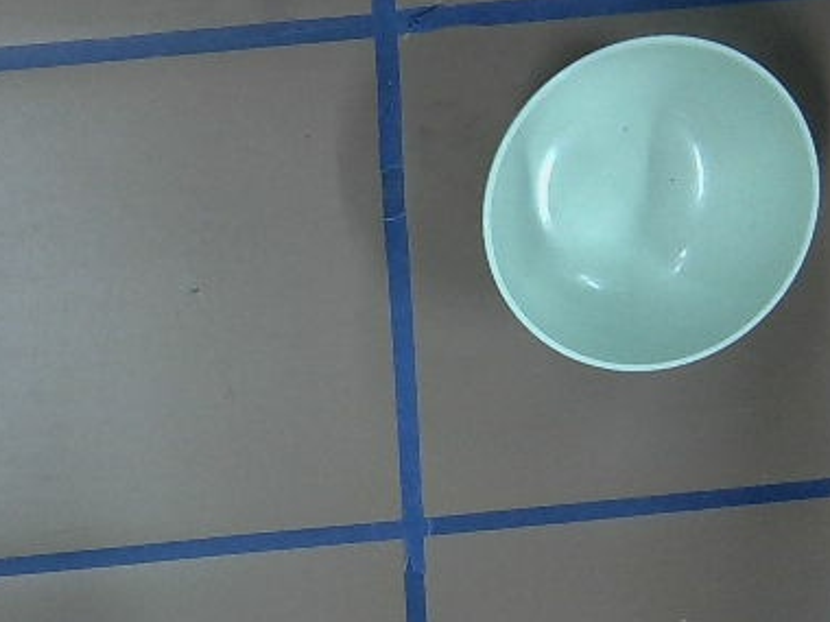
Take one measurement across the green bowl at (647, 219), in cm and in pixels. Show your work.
True size ≈ 13.4 cm
Opposite edges: (575, 356), (728, 49)
Size in pixels = √((728 − 575)² + (356 − 49)²) = 343 px
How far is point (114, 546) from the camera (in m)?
0.496
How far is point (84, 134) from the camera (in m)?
0.441
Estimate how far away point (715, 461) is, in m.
0.495
